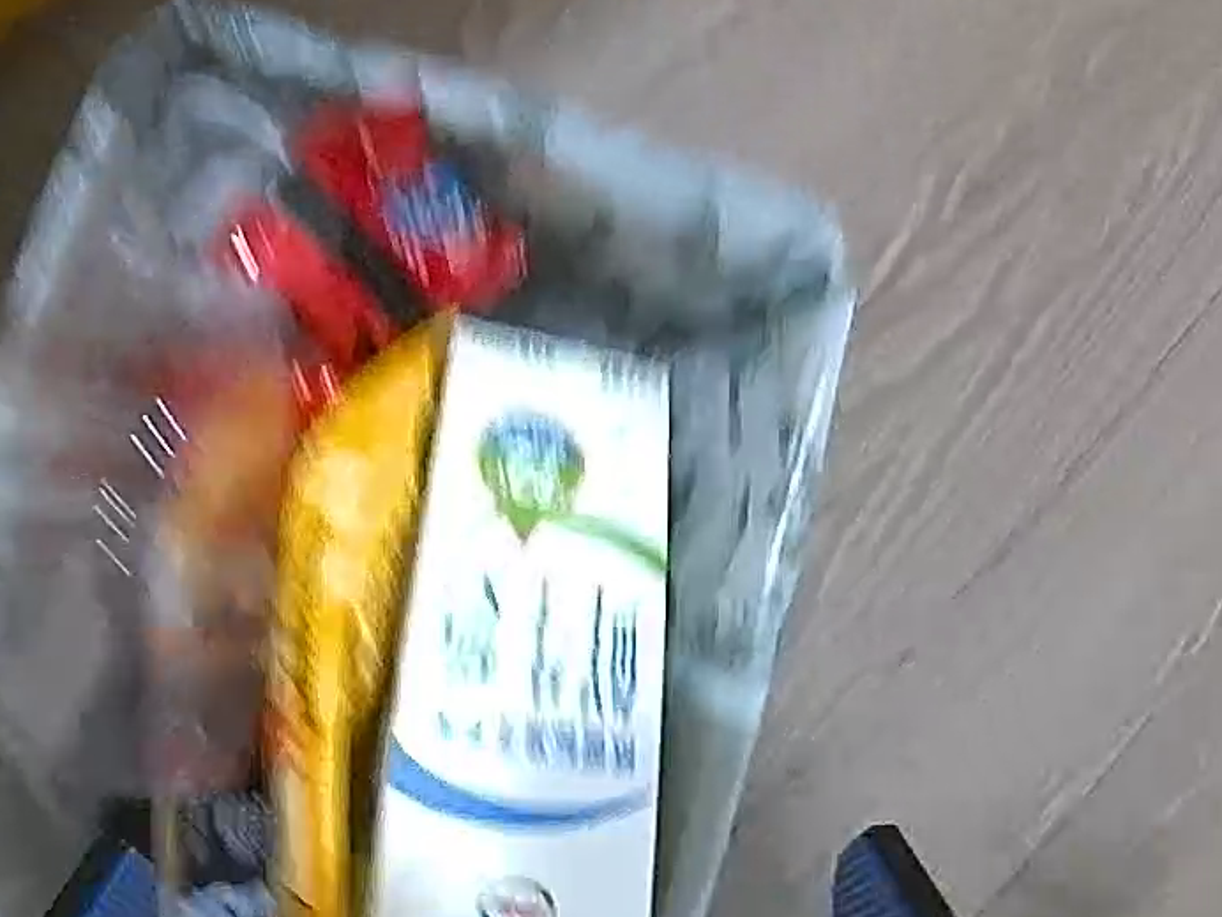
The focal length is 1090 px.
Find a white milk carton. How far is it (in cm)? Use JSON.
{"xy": [518, 758], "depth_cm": 26.5}
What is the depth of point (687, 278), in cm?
32.2
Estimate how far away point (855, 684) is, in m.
0.48
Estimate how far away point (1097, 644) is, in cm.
50.9
